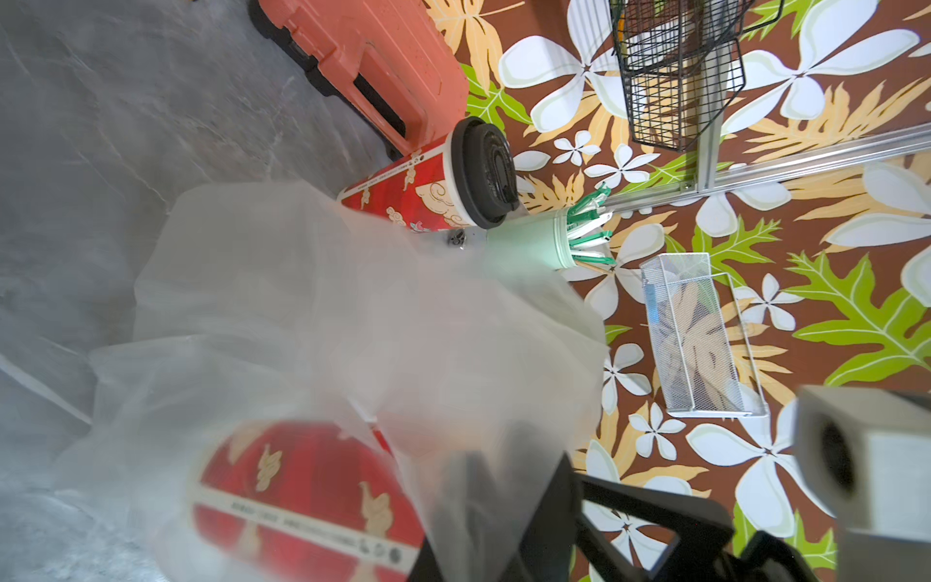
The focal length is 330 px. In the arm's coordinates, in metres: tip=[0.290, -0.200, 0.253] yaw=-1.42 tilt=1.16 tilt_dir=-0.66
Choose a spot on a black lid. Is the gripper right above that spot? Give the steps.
Black lid: pixel (483, 162)
Going straight down, the gripper lands at: (154, 414)
Error right in the picture: about 0.113 m
Error up in the picture: about 0.173 m
Picture right, in the arm's axes = (cos(yaw), sin(yaw)) = (cos(-1.42), sin(-1.42)) = (0.150, -0.989)
Picture up, in the arm's axes = (-sin(yaw), cos(yaw)) = (0.989, 0.150)
Move = error right * picture right + error up * picture up = 0.113 * (0.150, -0.989) + 0.173 * (0.989, 0.150) = (0.188, -0.086) m
New position = tip + move = (0.290, -0.200) + (0.188, -0.086) = (0.478, -0.286) m
Distance to move = sqrt(0.188^2 + (-0.086)^2) = 0.207 m
Lined up (within 0.02 m)? 0.207 >= 0.02, so no
